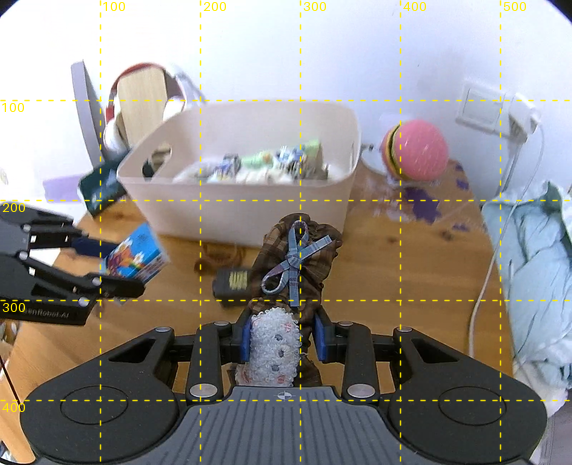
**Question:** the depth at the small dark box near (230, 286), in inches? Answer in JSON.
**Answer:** {"estimate_in": 10.4}

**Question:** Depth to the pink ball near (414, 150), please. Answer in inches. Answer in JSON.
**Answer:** {"estimate_in": 12.3}

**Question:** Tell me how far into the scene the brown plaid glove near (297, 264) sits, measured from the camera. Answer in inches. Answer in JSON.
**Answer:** {"estimate_in": 4.7}

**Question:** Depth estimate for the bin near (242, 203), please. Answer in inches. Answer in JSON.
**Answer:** {"estimate_in": 10.1}

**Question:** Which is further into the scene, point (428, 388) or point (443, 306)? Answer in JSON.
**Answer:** {"estimate": "point (443, 306)"}

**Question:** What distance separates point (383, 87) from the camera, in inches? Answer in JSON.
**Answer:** {"estimate_in": 14.9}

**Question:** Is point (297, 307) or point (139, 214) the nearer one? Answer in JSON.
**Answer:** {"estimate": "point (297, 307)"}

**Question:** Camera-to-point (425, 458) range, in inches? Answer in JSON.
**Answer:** {"estimate_in": 1.3}

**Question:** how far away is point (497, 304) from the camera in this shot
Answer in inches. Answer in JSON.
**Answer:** {"estimate_in": 10.4}

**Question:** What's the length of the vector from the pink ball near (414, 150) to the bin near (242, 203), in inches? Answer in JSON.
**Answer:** {"estimate_in": 9.4}

